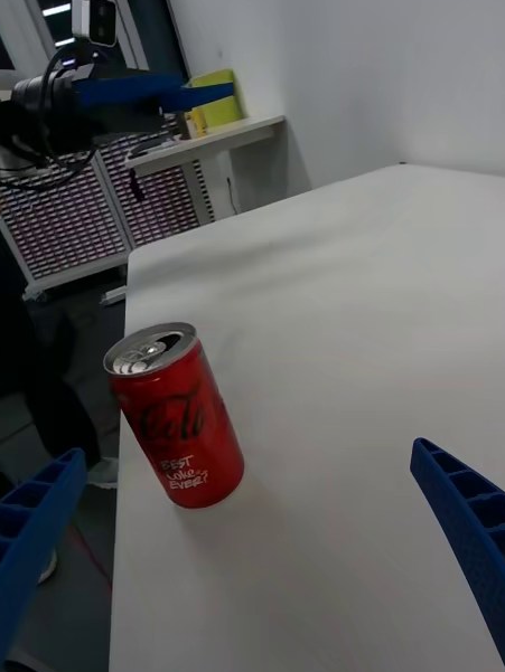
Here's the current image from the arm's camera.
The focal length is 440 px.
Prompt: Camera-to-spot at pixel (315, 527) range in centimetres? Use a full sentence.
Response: Looking through the camera, the spot at pixel (315, 527) is about 23.3 centimeters away.

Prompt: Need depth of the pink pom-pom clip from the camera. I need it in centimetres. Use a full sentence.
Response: There isn't a pink pom-pom clip in this view.

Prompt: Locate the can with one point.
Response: (176, 415)

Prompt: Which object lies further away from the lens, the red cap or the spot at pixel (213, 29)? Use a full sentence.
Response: I can't see the red cap here.

